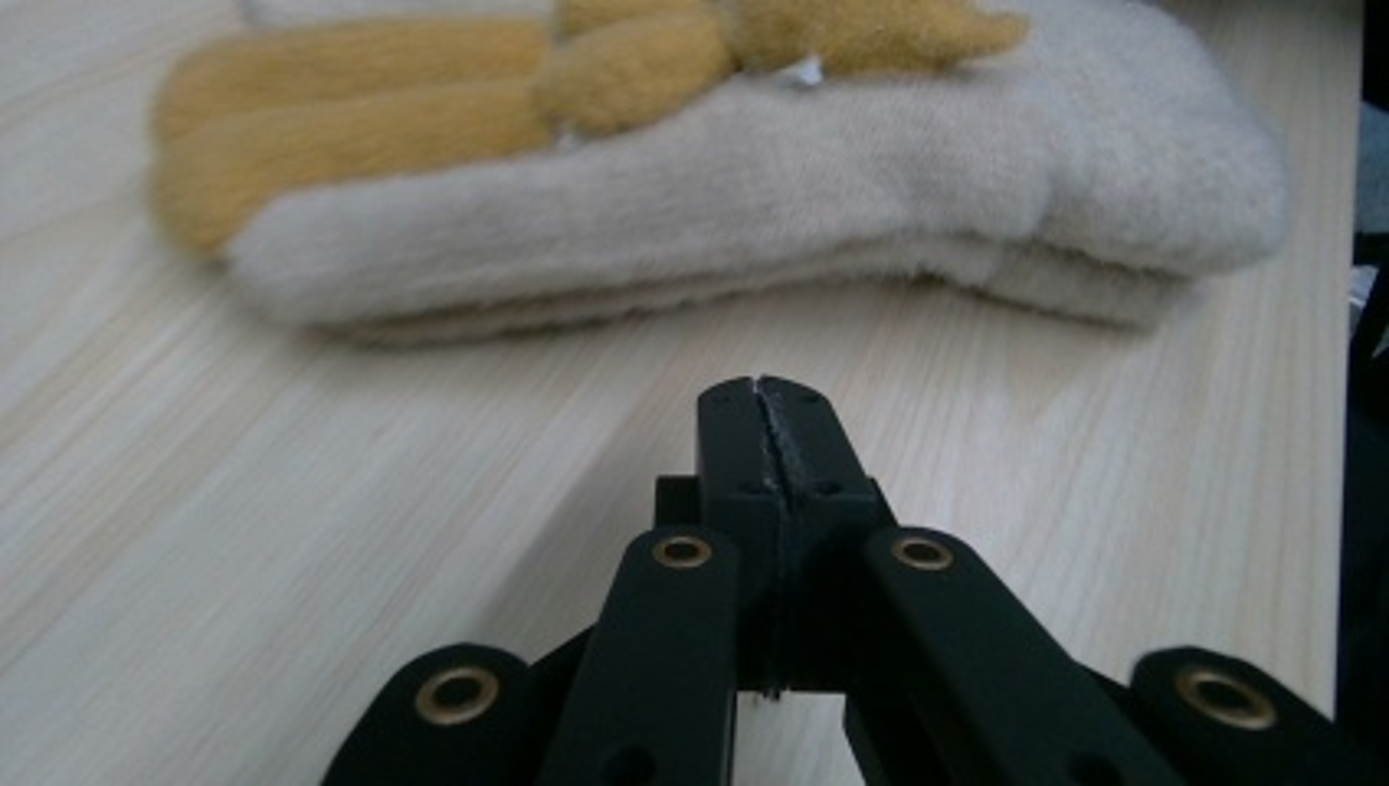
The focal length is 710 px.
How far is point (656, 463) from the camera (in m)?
0.13
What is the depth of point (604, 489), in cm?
12.4
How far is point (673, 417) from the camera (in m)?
0.13
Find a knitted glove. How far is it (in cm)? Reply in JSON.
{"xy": [1059, 175], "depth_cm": 12.7}
